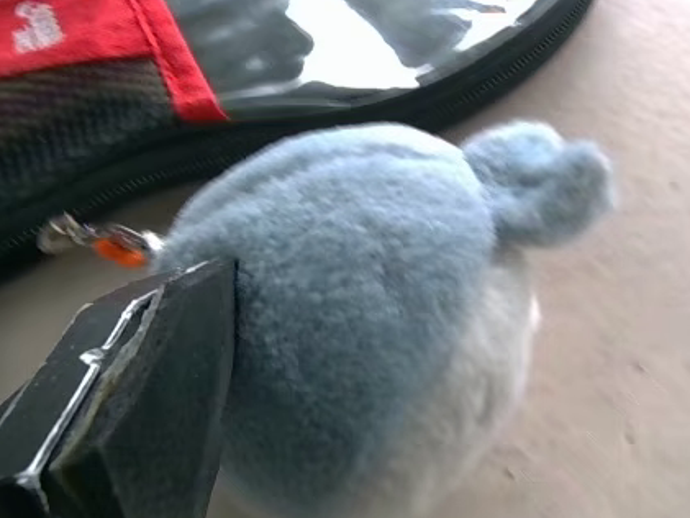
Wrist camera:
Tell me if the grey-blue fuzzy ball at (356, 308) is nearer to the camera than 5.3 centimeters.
no

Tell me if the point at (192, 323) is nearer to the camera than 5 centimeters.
no

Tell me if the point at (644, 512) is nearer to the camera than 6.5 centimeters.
no

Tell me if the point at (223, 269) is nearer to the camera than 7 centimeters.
no

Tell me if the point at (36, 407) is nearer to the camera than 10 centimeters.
yes

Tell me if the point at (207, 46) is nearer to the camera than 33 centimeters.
yes

